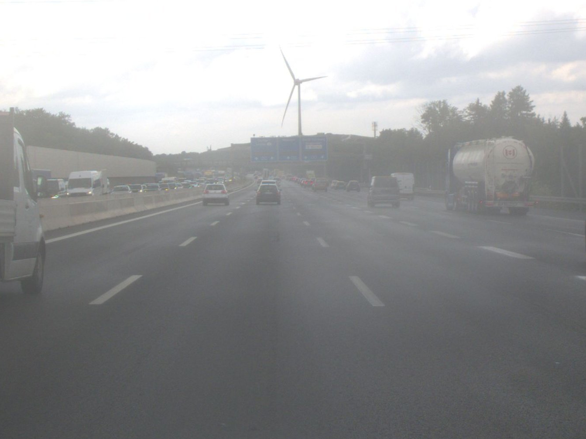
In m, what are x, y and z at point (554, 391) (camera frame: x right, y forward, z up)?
(1.96, 11.27, -1.28)

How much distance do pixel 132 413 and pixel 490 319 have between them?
26.3 ft

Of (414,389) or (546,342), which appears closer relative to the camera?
(414,389)

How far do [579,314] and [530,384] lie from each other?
6.47 m

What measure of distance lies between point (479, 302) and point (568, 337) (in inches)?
180

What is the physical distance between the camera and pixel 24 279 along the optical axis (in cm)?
1811

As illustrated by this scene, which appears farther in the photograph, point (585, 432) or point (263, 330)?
point (263, 330)

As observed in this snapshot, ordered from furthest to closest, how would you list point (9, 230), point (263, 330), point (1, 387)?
point (9, 230) > point (263, 330) > point (1, 387)

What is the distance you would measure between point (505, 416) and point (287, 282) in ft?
45.1

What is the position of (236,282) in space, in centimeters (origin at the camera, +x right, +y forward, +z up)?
(-89, 2366, -100)

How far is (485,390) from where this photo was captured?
445 inches

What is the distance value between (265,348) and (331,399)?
335 centimetres

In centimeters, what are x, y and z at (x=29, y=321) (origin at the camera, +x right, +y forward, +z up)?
(-292, 1659, -113)

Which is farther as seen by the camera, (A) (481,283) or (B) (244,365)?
(A) (481,283)

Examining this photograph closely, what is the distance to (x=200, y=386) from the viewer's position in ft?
37.6

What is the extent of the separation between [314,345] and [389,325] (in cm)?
247

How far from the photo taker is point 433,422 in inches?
381

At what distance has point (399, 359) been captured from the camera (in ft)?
43.4

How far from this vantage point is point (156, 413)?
1000cm

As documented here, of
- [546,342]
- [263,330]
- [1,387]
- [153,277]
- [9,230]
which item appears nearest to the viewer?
[1,387]

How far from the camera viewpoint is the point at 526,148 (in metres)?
71.4

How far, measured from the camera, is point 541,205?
71509 millimetres

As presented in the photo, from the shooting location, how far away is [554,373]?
12.2m
